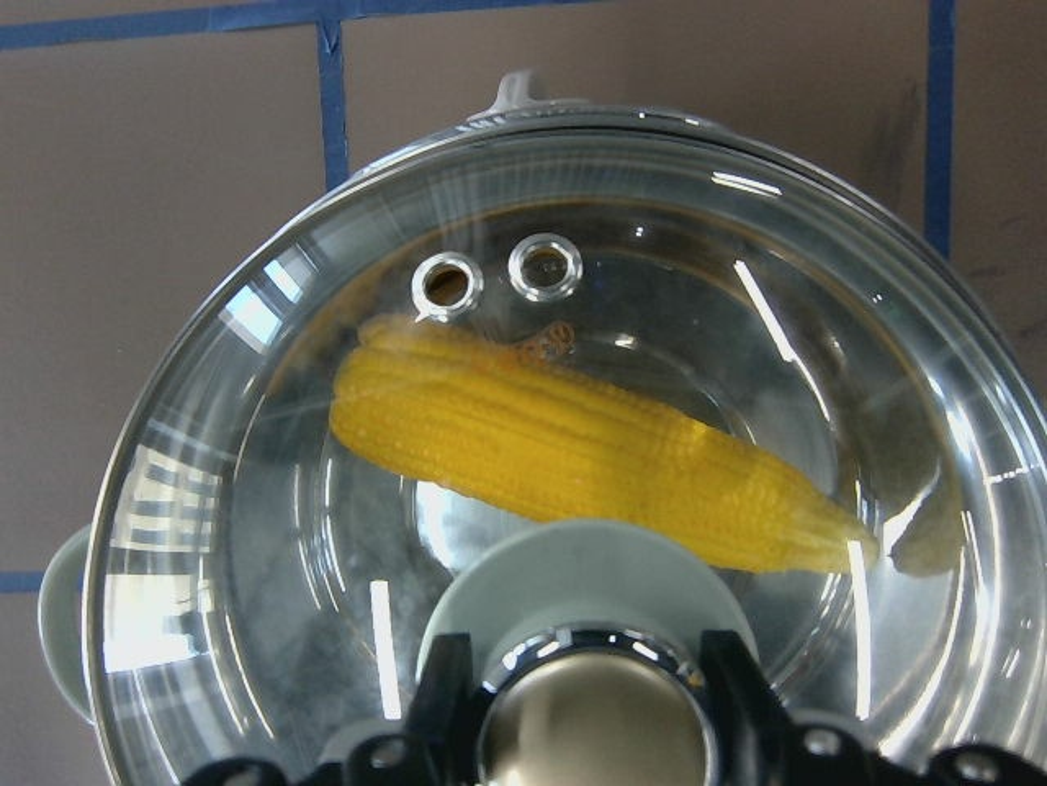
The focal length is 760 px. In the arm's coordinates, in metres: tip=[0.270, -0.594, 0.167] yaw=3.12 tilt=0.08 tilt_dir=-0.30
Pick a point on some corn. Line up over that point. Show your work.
Corn: pixel (557, 451)
Going straight down, the gripper lands at: (584, 672)
Error right in the image ≈ -0.009 m
Error up in the image ≈ 0.037 m
Image right, in the arm's axes = (cos(yaw), sin(yaw)) = (cos(3.12), sin(3.12)) = (-1.000, 0.022)
Image up, in the arm's axes = (-sin(yaw), cos(yaw)) = (-0.022, -1.000)
Move = error right * image right + error up * image up = -0.009 * (-1.000, 0.022) + 0.037 * (-0.022, -1.000) = (0.008, -0.037) m
Goal = tip + move = (0.270, -0.594) + (0.008, -0.037) = (0.278, -0.631) m
Distance to move = sqrt(0.008^2 + (-0.037)^2) = 0.038 m
Lined up before moving (within 0.02 m)? 0.038 >= 0.02, so no
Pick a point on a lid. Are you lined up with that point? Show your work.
Lid: pixel (247, 490)
Going straight down, the gripper lands at: (584, 672)
Error right in the image ≈ -0.101 m
Error up in the image ≈ 0.027 m
Image right, in the arm's axes = (cos(yaw), sin(yaw)) = (cos(3.12), sin(3.12)) = (-1.000, 0.022)
Image up, in the arm's axes = (-sin(yaw), cos(yaw)) = (-0.022, -1.000)
Move = error right * image right + error up * image up = -0.101 * (-1.000, 0.022) + 0.027 * (-0.022, -1.000) = (0.100, -0.029) m
Goal = tip + move = (0.270, -0.594) + (0.100, -0.029) = (0.370, -0.623) m
Distance to move = sqrt(0.100^2 + (-0.029)^2) = 0.104 m
Lined up (within 0.02 m)? 0.104 >= 0.02, so no
